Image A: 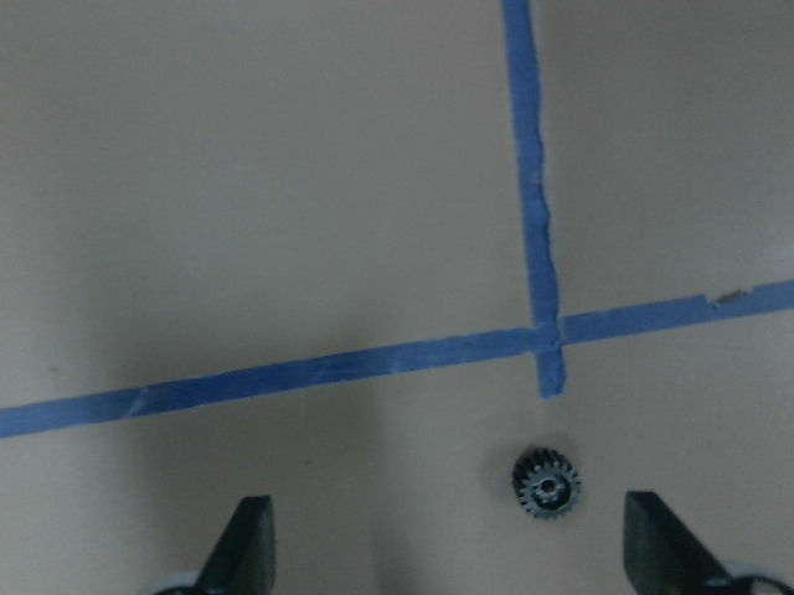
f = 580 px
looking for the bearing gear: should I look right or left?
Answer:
Right.
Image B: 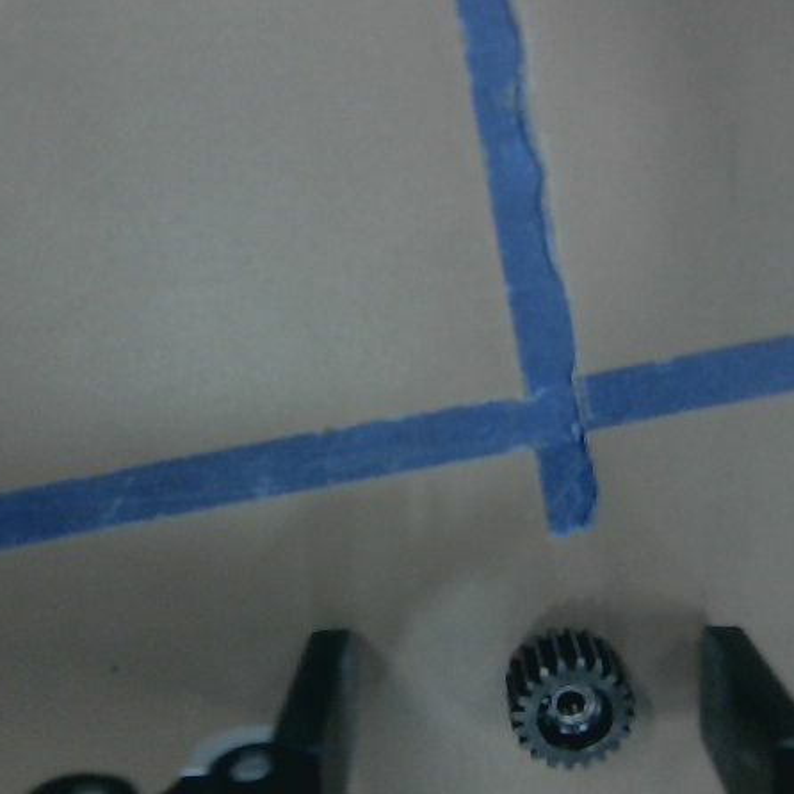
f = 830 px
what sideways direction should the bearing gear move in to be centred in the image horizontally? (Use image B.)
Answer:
Left.
